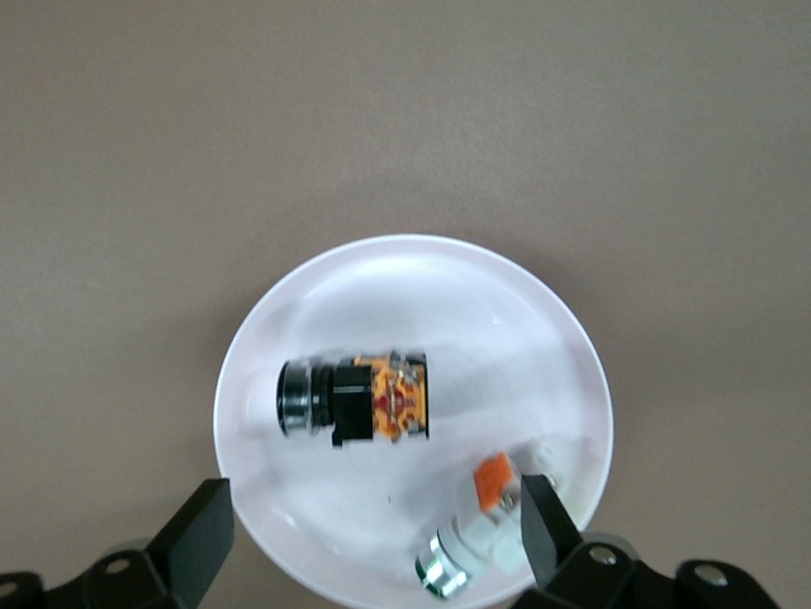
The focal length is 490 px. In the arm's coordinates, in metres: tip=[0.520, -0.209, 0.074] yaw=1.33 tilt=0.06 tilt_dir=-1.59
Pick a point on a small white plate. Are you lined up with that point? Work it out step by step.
Small white plate: at (418, 305)
Where the gripper would land: (389, 427)
Offset right in the picture ≈ 0.012 m
Offset up in the picture ≈ 0.051 m
Picture right, in the arm's axes = (cos(yaw), sin(yaw)) = (cos(1.33), sin(1.33)) = (0.238, 0.971)
Picture up, in the arm's axes = (-sin(yaw), cos(yaw)) = (-0.971, 0.238)
Move = offset right · picture right + offset up · picture up = 0.012 · (0.238, 0.971) + 0.051 · (-0.971, 0.238) = (-0.047, 0.024) m
Target = tip + move = (0.520, -0.209) + (-0.047, 0.024) = (0.473, -0.185) m
Distance to move = √((-0.047)² + 0.024²) = 0.053 m
Lined up (within 0.02 m)? 0.053 ≥ 0.02, so no
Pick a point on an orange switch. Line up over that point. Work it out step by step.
Orange switch: at (356, 399)
Where the gripper would land: (389, 427)
Offset right in the picture ≈ -0.014 m
Offset up in the picture ≈ 0.013 m
Picture right, in the arm's axes = (cos(yaw), sin(yaw)) = (cos(1.33), sin(1.33)) = (0.238, 0.971)
Picture up, in the arm's axes = (-sin(yaw), cos(yaw)) = (-0.971, 0.238)
Move = offset right · picture right + offset up · picture up = -0.014 · (0.238, 0.971) + 0.013 · (-0.971, 0.238) = (-0.016, -0.011) m
Target = tip + move = (0.520, -0.209) + (-0.016, -0.011) = (0.504, -0.220) m
Distance to move = √((-0.016)² + (-0.011)²) = 0.019 m
Lined up already (within 0.02 m)? 0.019 < 0.02, so yes
